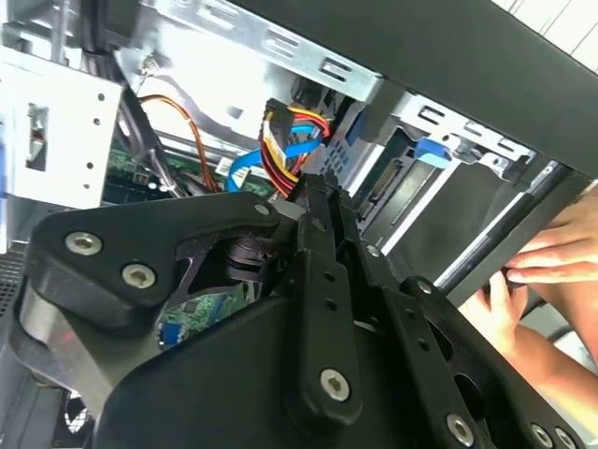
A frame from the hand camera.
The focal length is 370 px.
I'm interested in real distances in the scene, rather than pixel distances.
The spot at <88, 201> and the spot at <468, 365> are 15.6cm apart.
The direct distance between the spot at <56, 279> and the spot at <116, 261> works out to 1.0cm.
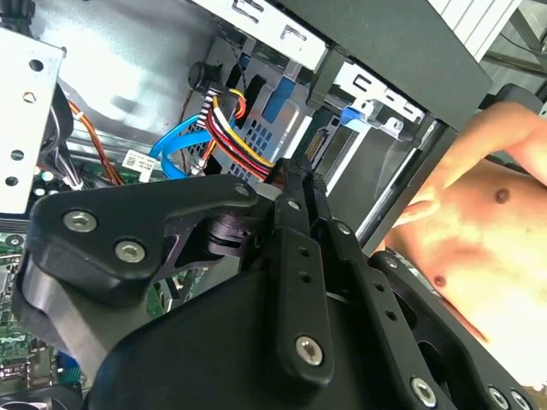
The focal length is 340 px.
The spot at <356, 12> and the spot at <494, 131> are 59.5cm apart.
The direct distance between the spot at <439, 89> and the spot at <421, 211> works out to 34.5cm.
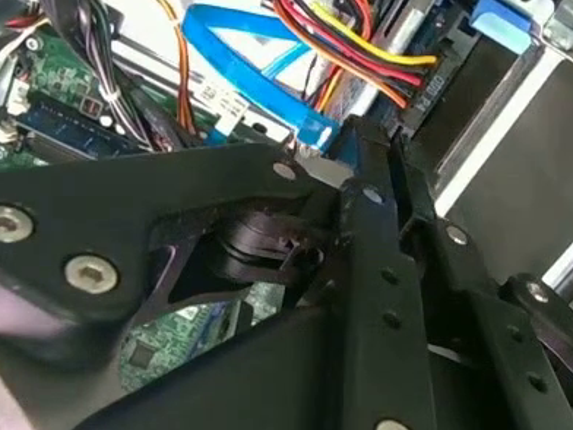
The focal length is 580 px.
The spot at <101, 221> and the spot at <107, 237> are 0.3cm apart.
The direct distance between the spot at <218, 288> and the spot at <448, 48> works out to 9.5cm.
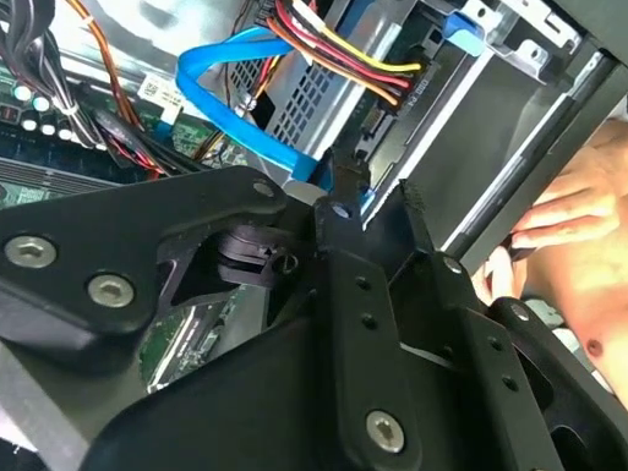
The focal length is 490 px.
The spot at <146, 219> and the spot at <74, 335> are 2.6cm apart.
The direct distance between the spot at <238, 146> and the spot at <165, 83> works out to 4.9cm.
